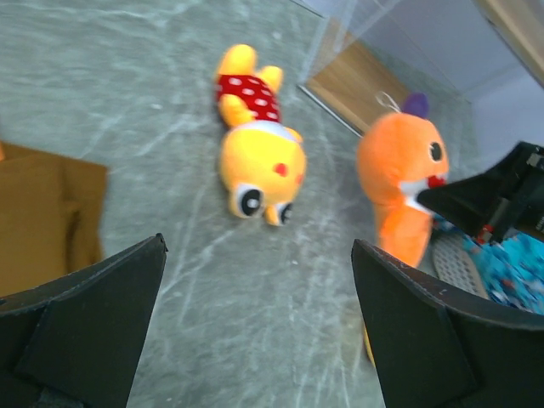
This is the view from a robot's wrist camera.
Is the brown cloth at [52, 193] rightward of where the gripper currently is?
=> No
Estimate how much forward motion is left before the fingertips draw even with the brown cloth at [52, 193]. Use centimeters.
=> 8.3 cm
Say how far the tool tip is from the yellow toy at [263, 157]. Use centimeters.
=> 20.7 cm
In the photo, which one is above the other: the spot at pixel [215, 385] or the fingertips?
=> The fingertips
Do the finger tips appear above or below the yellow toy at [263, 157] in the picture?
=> Below
